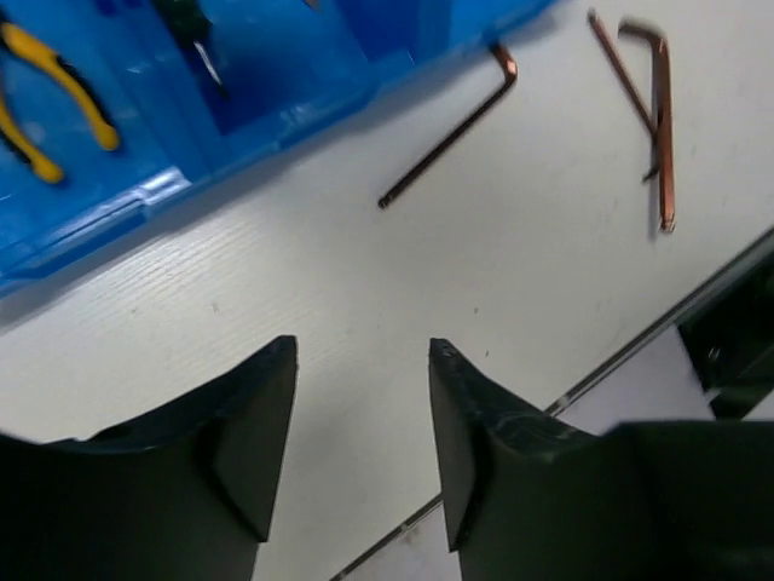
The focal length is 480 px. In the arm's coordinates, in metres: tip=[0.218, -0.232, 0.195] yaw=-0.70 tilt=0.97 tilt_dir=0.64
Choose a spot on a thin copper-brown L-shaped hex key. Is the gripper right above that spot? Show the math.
Thin copper-brown L-shaped hex key: pixel (501, 53)
Spot straight below the gripper: (288, 332)
Error right in the picture ≈ 0.157 m
Error up in the picture ≈ 0.214 m
Picture right, in the arm's axes = (cos(yaw), sin(yaw)) = (cos(-0.70), sin(-0.70)) = (0.765, -0.644)
Picture up, in the arm's axes = (-sin(yaw), cos(yaw)) = (0.644, 0.765)
Move = error right × picture right + error up × picture up = 0.157 × (0.765, -0.644) + 0.214 × (0.644, 0.765) = (0.258, 0.063) m
Target = tip + move = (0.218, -0.232) + (0.258, 0.063) = (0.476, -0.169) m
Distance to move = √(0.258² + 0.063²) = 0.266 m
Lined up (within 0.02 m)? 0.266 ≥ 0.02, so no
